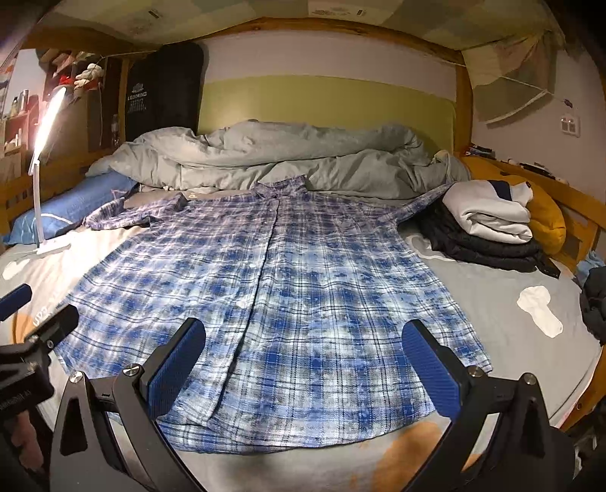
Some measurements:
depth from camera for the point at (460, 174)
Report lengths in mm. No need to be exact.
761 mm.
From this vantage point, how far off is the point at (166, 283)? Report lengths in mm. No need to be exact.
318 mm.
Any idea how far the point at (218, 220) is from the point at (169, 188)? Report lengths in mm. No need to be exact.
508 mm.
